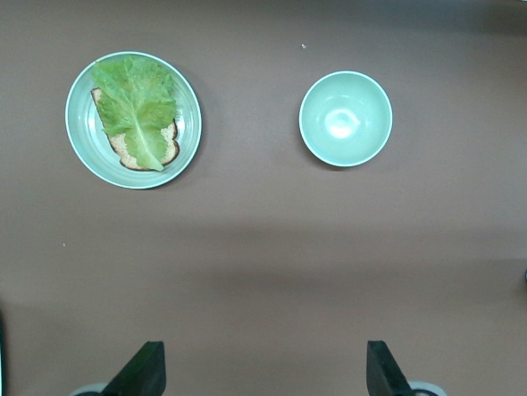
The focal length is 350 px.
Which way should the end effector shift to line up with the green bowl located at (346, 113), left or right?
right
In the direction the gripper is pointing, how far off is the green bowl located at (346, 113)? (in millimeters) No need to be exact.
389
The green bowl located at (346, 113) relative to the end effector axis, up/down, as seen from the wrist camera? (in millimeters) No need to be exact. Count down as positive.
-190
